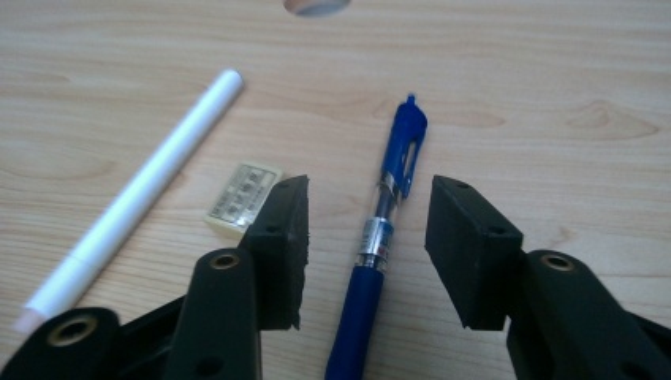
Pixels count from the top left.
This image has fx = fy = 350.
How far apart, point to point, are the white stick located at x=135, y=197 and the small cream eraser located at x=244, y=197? 5.1 centimeters
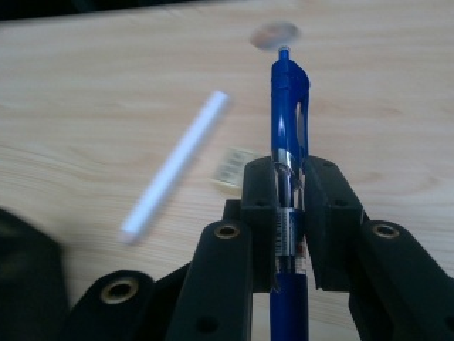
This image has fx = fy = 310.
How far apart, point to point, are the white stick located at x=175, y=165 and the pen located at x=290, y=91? 14.9 centimeters
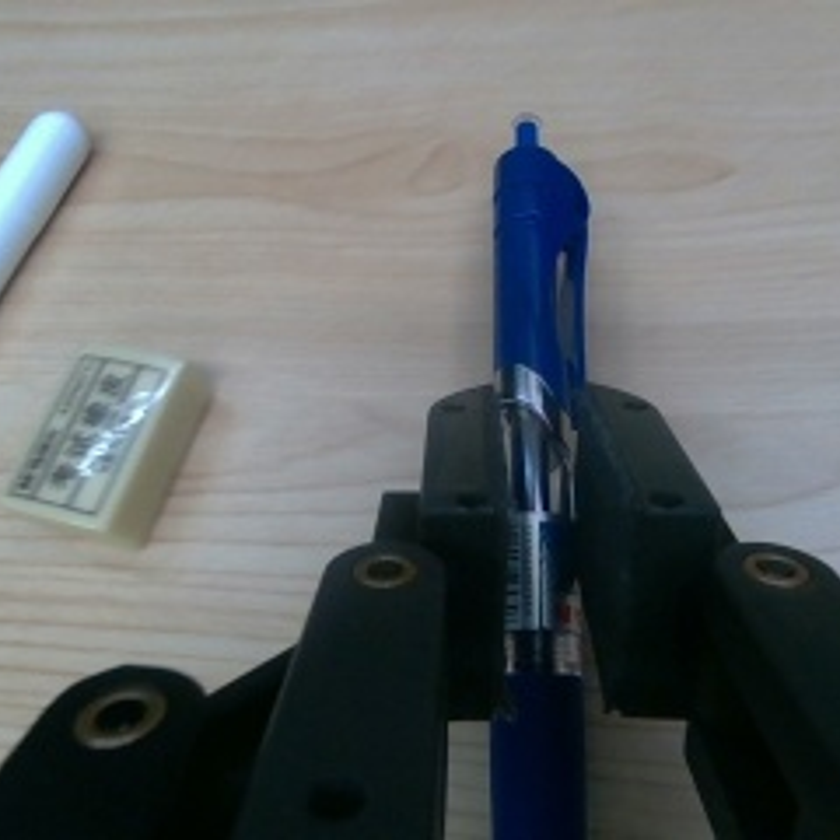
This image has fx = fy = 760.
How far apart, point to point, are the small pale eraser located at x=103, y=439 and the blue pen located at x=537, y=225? 7.8 centimeters
